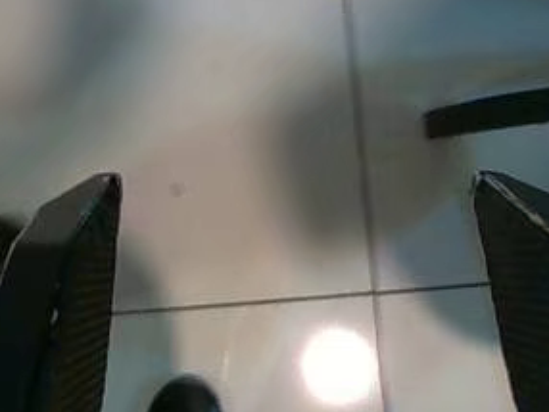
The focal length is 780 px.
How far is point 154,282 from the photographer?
658 mm

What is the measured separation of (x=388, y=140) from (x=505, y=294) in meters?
0.568

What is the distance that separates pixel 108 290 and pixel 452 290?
0.597 meters

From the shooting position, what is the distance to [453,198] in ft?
2.194

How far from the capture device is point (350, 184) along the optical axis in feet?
2.184

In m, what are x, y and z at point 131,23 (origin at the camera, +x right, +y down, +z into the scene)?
(-0.125, -0.158, 0.663)

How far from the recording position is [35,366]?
75 mm

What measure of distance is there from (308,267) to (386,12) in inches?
8.85

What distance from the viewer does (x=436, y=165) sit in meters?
0.670

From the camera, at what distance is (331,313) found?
2.185ft

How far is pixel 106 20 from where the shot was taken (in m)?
0.662

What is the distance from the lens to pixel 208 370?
65.9 cm

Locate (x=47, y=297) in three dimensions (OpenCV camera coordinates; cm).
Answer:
(-2.3, 0.9, 8.1)

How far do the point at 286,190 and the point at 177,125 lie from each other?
106mm

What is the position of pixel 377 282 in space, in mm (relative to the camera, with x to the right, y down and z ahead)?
(83, 62, 667)

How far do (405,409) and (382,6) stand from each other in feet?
1.091

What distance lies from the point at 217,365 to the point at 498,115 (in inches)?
11.74

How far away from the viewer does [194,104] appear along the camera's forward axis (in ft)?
2.127
